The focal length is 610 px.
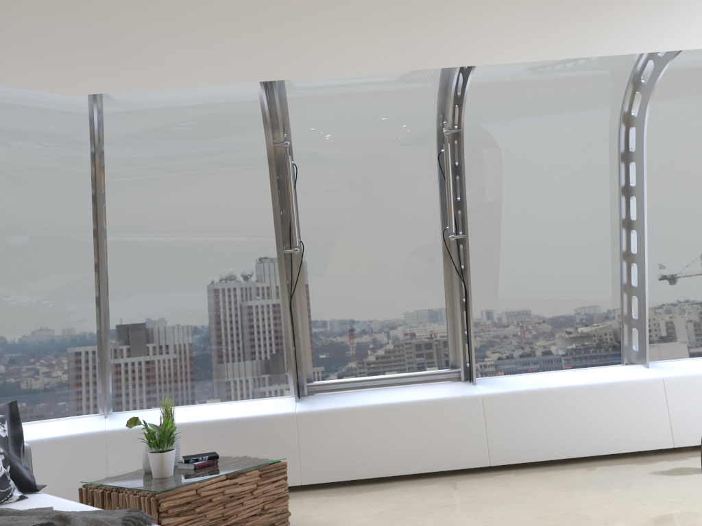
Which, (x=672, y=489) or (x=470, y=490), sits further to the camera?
(x=470, y=490)

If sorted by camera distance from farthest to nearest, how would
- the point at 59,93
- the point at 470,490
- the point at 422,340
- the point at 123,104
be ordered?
the point at 422,340
the point at 123,104
the point at 470,490
the point at 59,93

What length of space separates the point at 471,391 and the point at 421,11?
3.09 meters

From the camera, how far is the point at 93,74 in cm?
375

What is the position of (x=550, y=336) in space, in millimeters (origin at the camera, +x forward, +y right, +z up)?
(5558, 1821, -674)

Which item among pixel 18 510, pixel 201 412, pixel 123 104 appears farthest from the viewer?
pixel 201 412

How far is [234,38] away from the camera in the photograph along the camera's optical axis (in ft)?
11.4

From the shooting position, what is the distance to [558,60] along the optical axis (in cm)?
484

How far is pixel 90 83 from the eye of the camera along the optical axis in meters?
3.86

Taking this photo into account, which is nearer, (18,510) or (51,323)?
(18,510)

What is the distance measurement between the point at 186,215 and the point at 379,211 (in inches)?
65.7

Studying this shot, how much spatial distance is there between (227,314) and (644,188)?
373 centimetres

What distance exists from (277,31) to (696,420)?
14.8ft

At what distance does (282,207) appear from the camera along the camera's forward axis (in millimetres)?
5239

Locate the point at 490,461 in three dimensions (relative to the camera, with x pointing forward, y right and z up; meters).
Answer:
(4.96, 1.14, -1.62)

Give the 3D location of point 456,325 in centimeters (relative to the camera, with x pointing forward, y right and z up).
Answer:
(533, 93, -55)

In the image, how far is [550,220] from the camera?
17.8 ft

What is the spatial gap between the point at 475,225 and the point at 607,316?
150cm

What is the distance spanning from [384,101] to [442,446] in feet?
9.45

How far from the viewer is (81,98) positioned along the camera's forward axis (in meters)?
4.69

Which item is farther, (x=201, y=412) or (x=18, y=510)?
(x=201, y=412)

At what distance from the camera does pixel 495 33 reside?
3703 mm

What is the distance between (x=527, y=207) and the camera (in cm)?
539
